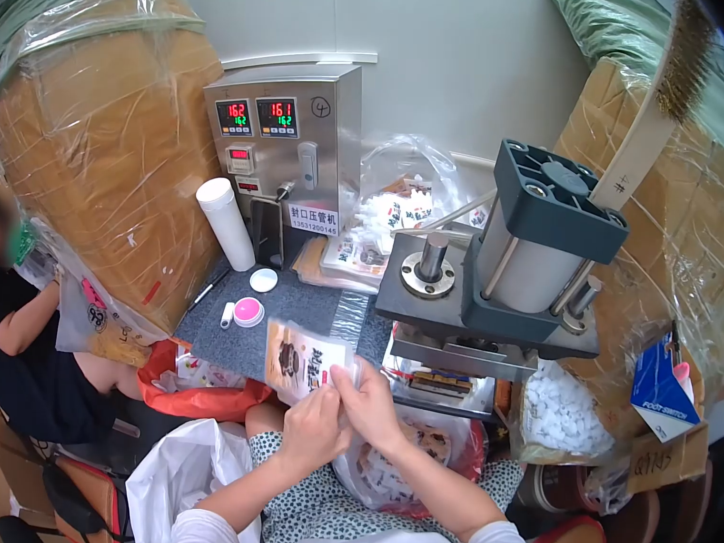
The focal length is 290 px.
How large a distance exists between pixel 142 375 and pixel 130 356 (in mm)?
110

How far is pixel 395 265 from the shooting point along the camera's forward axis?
286 millimetres

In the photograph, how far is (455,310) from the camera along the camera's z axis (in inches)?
10.00

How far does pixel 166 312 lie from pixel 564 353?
0.610 m

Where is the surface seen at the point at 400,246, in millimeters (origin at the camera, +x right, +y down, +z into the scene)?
(40, -26, 306)

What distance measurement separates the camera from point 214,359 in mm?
469

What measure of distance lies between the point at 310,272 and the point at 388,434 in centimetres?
39.1

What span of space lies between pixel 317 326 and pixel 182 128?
1.401ft

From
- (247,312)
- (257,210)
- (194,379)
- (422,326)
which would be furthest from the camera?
(194,379)

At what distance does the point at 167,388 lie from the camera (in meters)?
0.579

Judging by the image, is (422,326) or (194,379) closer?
(422,326)

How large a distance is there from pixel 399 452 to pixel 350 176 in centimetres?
57.5

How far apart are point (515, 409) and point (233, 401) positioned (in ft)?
1.822

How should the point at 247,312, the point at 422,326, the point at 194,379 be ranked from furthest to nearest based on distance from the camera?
the point at 194,379
the point at 247,312
the point at 422,326

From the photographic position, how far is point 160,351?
2.042 feet

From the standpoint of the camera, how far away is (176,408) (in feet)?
1.747

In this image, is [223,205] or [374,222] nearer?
[223,205]

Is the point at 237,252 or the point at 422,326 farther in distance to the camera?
the point at 237,252

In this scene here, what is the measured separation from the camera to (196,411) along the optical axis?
543 mm

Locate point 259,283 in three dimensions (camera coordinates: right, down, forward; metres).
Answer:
(-0.209, 0.024, 0.577)

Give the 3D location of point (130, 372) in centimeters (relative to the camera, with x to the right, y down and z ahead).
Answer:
(-70.4, 31.6, 65.2)

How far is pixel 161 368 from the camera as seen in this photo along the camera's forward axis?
24.05 inches

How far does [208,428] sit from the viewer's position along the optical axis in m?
0.464
